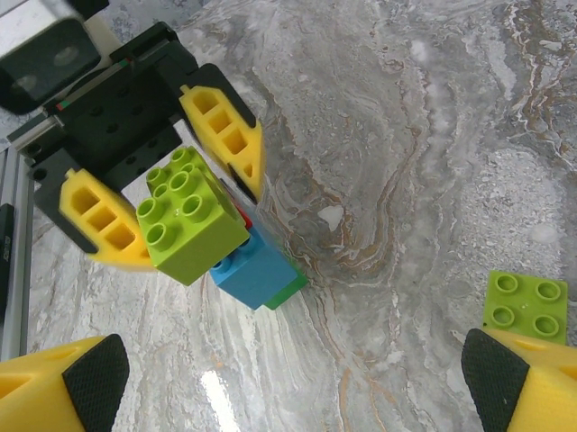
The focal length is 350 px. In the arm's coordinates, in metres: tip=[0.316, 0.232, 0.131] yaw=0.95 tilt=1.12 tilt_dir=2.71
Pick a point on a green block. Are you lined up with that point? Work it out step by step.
Green block: at (191, 224)
Spot straight below the gripper: (379, 410)
Offset right in the picture ≈ -0.035 m
Offset up in the picture ≈ 0.046 m
Picture right, in the arm's axes = (cos(yaw), sin(yaw)) = (cos(0.95), sin(0.95)) = (0.582, 0.813)
Picture up, in the arm's axes = (-sin(yaw), cos(yaw)) = (-0.813, 0.582)
Move = offset right × picture right + offset up × picture up = -0.035 × (0.582, 0.813) + 0.046 × (-0.813, 0.582) = (-0.058, -0.002) m
Goal = tip + move = (0.316, 0.232) + (-0.058, -0.002) = (0.258, 0.230) m
Length of the move = √((-0.058)² + (-0.002)²) = 0.058 m
Lined up (within 0.02 m)? 0.058 ≥ 0.02, so no
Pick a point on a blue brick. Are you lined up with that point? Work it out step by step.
Blue brick: at (255, 272)
Spot straight below the gripper: (379, 410)
Offset right in the picture ≈ -0.040 m
Offset up in the picture ≈ 0.056 m
Picture right, in the arm's axes = (cos(yaw), sin(yaw)) = (cos(0.95), sin(0.95)) = (0.582, 0.813)
Picture up, in the arm's axes = (-sin(yaw), cos(yaw)) = (-0.813, 0.582)
Move = offset right × picture right + offset up × picture up = -0.040 × (0.582, 0.813) + 0.056 × (-0.813, 0.582) = (-0.069, 0.000) m
Goal = tip + move = (0.316, 0.232) + (-0.069, 0.000) = (0.247, 0.232) m
Length of the move = √((-0.069)² + 0.000²) = 0.069 m
Lined up (within 0.02 m)? 0.069 ≥ 0.02, so no
